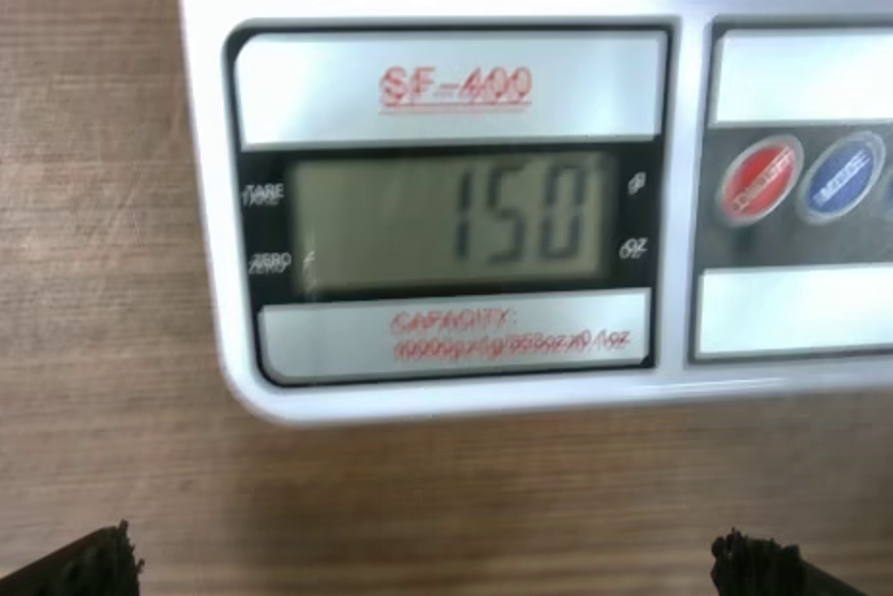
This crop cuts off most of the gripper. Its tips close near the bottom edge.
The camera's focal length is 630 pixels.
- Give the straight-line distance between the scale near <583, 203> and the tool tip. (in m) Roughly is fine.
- 0.06 metres
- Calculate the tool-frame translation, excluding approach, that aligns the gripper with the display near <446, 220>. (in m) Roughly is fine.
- 0.00 metres to the right, then 0.05 metres up
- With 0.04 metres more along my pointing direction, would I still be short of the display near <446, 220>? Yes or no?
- No
